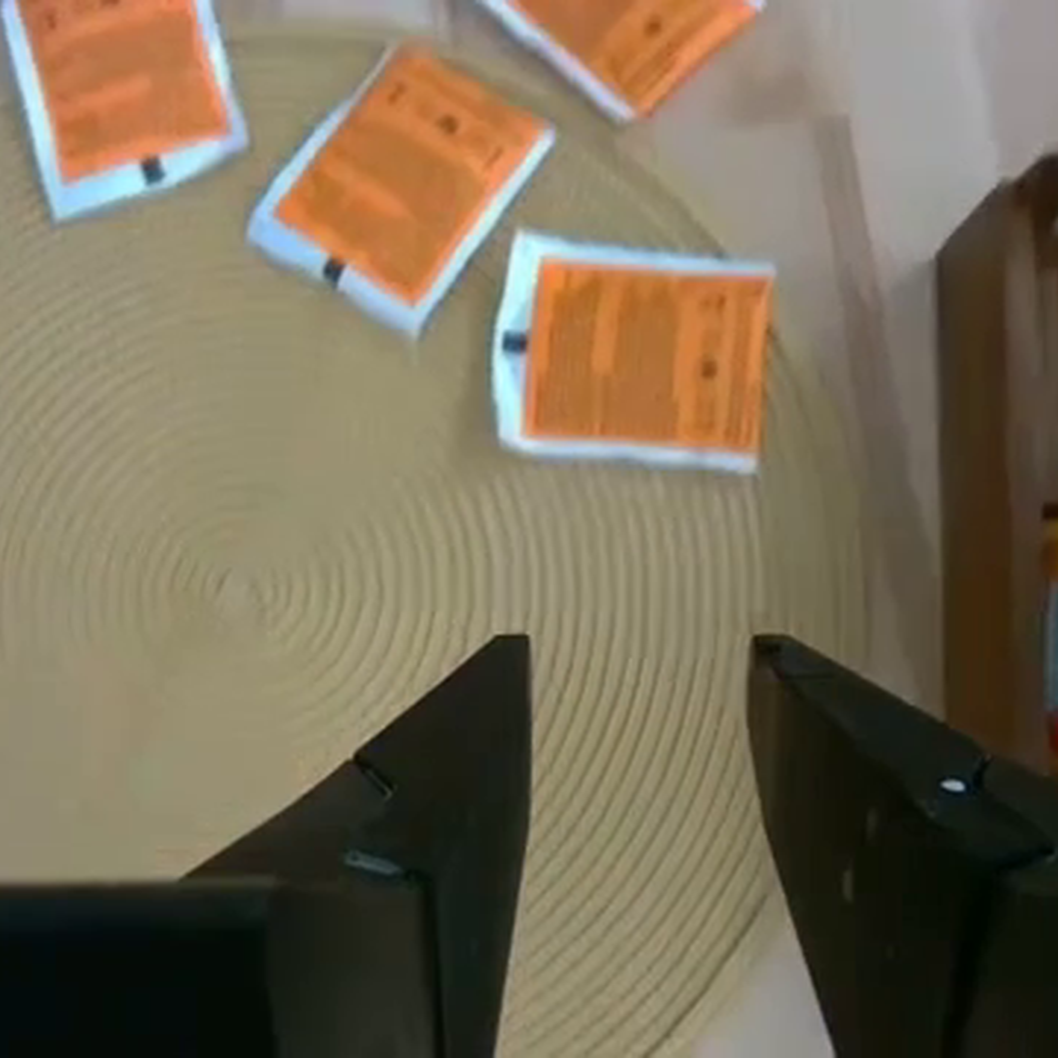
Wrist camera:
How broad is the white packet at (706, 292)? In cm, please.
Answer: Around 8.1 cm, I'd say.
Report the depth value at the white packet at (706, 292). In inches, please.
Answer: 11.3 in or so.
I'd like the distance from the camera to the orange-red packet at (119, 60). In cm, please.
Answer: Maybe 30.6 cm.
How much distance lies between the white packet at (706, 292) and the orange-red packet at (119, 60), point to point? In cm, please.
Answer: Roughly 20.5 cm in a straight line.
